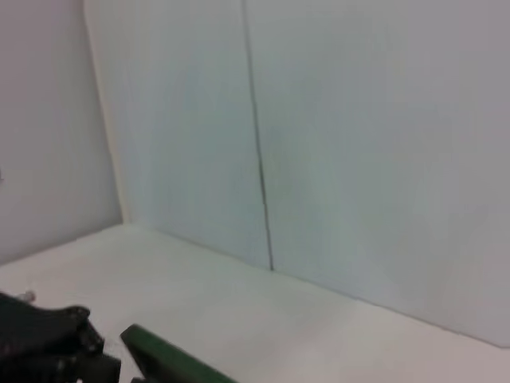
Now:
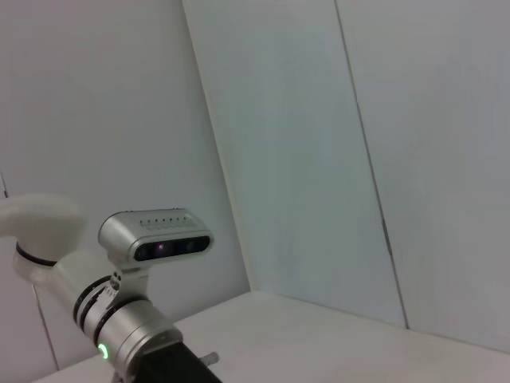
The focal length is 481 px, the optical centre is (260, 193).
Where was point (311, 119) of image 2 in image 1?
[196, 50]
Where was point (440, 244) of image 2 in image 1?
[309, 193]
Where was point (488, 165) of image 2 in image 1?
[360, 124]
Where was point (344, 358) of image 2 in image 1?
[210, 296]
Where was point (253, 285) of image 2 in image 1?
[126, 216]
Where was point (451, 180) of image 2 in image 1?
[325, 134]
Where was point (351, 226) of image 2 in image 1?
[229, 167]
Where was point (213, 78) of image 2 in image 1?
out of view
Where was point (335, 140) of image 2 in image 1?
[220, 77]
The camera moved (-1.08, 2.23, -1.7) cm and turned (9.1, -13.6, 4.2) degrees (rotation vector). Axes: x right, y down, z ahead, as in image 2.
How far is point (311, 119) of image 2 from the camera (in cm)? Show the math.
Same point in image 1: (196, 50)
Lens distortion: small
Corrected for the turn = (196, 50) rotated by (-9.1, 13.6, -4.2) degrees = (304, 132)
Shift in y = 132 − 119 = 13 px
Pixels from centre = 132 − 193 = -61 px
Depth = (focal length × move down − pixels from centre × move ahead) / shift = (481 × 2.23 − (-61) × (-1.7)) / 13 = (1072.63 − 103.7) / 13 = 968.93 / 13 = 74.5 cm
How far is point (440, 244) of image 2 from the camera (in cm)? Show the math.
Same point in image 1: (309, 193)
Lens distortion: small
Corrected for the turn = (309, 193) rotated by (-9.1, 13.6, -4.2) degrees = (434, 264)
Shift in y = 264 − 244 = 20 px
Pixels from centre = 264 − 193 = 71 px
Depth = (focal length × move down − pixels from centre × move ahead) / shift = (481 × 2.23 − 71 × (-1.7)) / 20 = (1072.63 − (-120.7)) / 20 = 1193.33 / 20 = 59.7 cm
